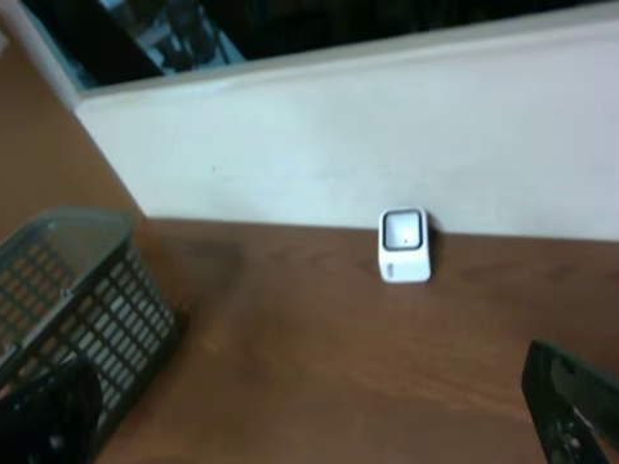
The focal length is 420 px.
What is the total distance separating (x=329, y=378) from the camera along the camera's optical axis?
0.685 m

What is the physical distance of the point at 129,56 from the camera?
0.874 metres

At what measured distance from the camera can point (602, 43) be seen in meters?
0.528

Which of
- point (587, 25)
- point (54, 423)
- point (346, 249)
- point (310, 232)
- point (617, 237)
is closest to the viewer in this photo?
point (54, 423)

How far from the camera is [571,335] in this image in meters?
0.621

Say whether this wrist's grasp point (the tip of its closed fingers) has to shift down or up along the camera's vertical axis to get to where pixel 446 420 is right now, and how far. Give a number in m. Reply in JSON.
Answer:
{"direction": "down", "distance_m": 0.229}

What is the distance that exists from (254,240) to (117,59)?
0.499 metres

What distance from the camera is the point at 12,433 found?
0.216 feet

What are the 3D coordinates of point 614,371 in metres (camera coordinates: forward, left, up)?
(0.570, -0.413, -0.190)

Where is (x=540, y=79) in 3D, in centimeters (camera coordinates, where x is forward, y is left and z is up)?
(58.1, -32.1, 21.2)

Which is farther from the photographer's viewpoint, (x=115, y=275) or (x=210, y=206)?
(x=210, y=206)

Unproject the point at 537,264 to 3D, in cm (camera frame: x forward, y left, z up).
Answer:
(72.7, -39.3, -5.7)

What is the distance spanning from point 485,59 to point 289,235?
551 mm

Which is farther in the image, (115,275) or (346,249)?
(346,249)

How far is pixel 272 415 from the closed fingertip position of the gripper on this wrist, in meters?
0.630

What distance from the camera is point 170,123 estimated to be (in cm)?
91.6

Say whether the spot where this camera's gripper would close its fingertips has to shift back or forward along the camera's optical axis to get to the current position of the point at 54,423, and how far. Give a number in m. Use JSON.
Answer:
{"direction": "back", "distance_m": 0.018}

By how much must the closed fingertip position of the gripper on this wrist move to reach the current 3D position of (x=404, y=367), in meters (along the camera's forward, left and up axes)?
(0.566, -0.151, -0.180)

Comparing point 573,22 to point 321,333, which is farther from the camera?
point 321,333

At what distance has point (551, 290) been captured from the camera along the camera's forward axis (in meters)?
0.685

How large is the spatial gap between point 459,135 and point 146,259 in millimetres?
813

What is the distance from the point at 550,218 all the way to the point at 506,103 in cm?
23.7

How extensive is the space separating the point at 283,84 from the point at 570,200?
0.523 meters

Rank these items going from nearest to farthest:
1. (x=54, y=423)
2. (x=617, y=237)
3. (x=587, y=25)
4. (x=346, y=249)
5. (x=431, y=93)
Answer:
1. (x=54, y=423)
2. (x=587, y=25)
3. (x=431, y=93)
4. (x=617, y=237)
5. (x=346, y=249)

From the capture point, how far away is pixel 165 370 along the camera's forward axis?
2.609ft

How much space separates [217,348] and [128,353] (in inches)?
6.34

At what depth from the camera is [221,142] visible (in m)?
0.901
